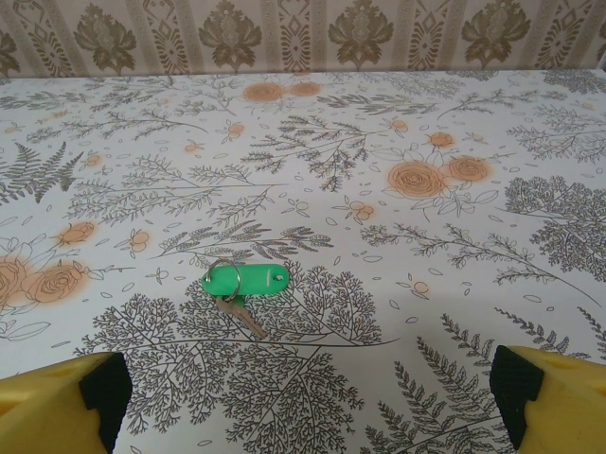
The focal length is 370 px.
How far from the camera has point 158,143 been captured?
30.9 cm

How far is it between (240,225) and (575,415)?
7.93 inches

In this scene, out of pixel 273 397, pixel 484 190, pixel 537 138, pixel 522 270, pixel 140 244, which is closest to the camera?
pixel 273 397

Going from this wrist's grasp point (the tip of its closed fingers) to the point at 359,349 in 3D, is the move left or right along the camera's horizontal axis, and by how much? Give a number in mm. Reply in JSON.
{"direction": "right", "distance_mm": 25}

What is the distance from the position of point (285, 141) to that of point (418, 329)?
185mm

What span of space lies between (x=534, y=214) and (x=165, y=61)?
407 mm

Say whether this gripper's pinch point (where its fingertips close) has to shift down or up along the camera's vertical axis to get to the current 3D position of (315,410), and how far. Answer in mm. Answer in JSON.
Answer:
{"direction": "down", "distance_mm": 47}

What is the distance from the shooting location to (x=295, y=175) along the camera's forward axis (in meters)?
0.275

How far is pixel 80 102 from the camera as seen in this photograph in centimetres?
36.2

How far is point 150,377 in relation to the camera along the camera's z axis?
0.579 feet

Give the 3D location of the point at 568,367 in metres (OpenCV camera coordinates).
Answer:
(0.054, 0.029, 0.075)

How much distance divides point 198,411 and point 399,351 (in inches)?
3.87

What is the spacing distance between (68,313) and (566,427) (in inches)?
8.83

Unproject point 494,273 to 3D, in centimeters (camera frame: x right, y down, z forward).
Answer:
(10.8, 2.7, 21.0)

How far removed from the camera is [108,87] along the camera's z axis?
38.2cm

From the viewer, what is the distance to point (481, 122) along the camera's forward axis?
315 mm

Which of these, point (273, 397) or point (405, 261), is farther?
point (405, 261)

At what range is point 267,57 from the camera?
0.418 metres

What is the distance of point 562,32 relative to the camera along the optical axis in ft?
1.273

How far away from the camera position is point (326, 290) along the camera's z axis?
0.206 m

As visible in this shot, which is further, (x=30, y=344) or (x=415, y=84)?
(x=415, y=84)

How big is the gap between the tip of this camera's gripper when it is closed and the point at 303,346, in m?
0.095

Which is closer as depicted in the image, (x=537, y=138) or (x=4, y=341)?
(x=4, y=341)

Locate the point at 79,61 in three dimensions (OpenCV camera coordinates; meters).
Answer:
(-0.266, -0.193, 0.429)

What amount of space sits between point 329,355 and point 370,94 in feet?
0.854

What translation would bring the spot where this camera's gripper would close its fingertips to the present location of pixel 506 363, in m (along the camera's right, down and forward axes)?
(0.047, -0.003, -0.006)

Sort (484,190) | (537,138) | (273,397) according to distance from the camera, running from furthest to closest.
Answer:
(537,138) → (484,190) → (273,397)
